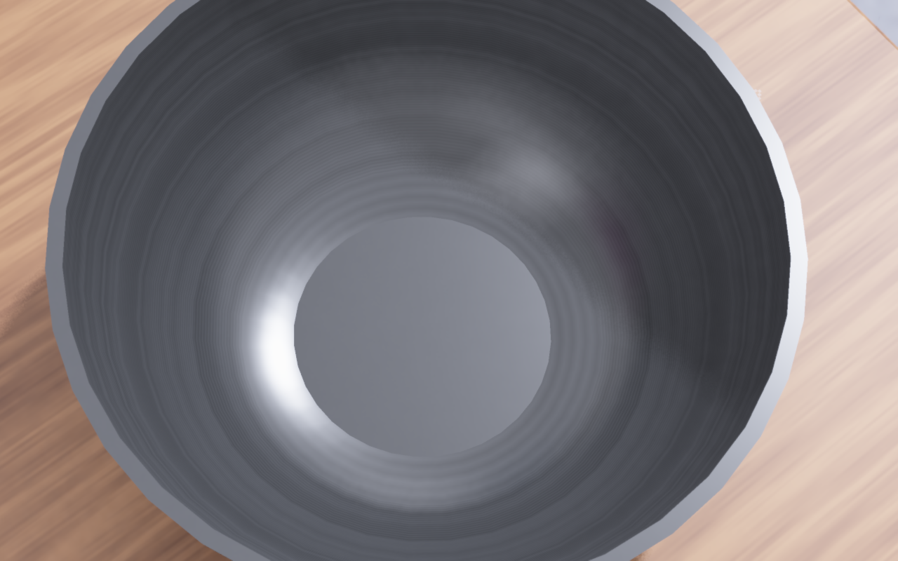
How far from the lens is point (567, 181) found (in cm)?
34.3

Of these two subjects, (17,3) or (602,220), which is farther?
(17,3)

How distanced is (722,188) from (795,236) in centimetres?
2.7

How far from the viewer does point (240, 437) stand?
1.045ft

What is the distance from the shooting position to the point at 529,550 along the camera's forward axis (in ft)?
0.988

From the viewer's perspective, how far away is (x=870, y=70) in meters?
0.370

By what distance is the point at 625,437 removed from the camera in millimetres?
319

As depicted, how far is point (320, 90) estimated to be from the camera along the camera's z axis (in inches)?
13.35

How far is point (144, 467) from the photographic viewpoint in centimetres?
27.2

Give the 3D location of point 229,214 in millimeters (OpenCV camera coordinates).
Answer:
(-45, -14, 335)

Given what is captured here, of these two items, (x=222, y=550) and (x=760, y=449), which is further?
(x=760, y=449)

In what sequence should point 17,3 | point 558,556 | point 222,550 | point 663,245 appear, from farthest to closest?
point 17,3 → point 663,245 → point 558,556 → point 222,550

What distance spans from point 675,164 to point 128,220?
0.109 metres

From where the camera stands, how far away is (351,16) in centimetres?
33.2

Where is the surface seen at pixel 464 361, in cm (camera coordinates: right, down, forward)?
(0.3, 1.7, 33.4)

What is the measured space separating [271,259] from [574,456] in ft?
0.247

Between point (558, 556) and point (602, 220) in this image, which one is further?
point (602, 220)

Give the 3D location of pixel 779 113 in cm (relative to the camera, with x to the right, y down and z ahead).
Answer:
(7.4, -3.7, 36.5)

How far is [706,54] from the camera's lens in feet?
1.012

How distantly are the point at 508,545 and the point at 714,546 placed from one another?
47mm

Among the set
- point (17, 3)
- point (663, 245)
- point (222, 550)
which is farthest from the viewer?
point (17, 3)

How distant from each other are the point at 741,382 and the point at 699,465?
0.061 ft

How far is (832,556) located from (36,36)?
0.673 ft
